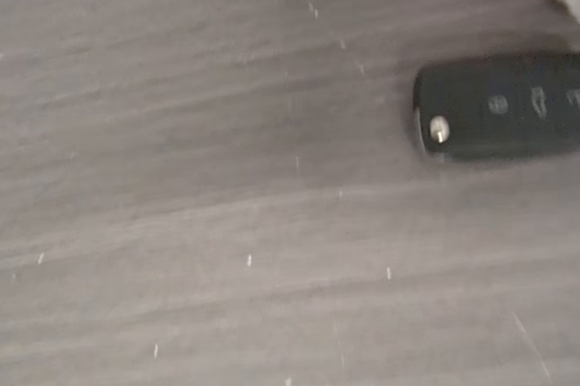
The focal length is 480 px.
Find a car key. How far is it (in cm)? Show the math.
Location: (522, 105)
Endpoints: (510, 55), (520, 157)
Size in the image = √((520 − 510)² + (157 − 55)²) = 102 px
Real size ≈ 3.5 cm
Distance = focal length × real size ÷ size in the image = 480 × 3.5 ÷ 102 = 16.5 cm
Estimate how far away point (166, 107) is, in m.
0.201
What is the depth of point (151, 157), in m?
0.200
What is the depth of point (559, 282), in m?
0.177
